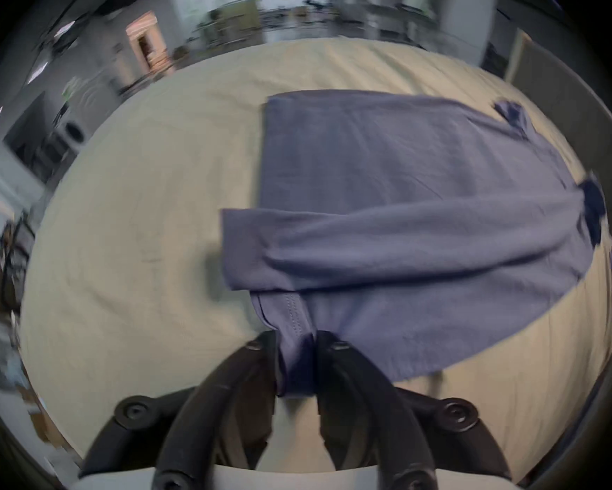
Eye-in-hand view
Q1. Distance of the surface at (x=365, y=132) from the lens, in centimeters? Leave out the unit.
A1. 18.1

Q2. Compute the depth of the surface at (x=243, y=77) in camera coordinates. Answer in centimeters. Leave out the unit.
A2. 30.2

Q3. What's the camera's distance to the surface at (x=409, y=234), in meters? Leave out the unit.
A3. 0.138

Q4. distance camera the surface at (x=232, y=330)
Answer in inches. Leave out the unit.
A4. 4.8

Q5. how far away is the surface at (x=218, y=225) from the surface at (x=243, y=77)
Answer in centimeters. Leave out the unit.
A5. 36.4

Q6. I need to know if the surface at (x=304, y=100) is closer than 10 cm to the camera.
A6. Nope.

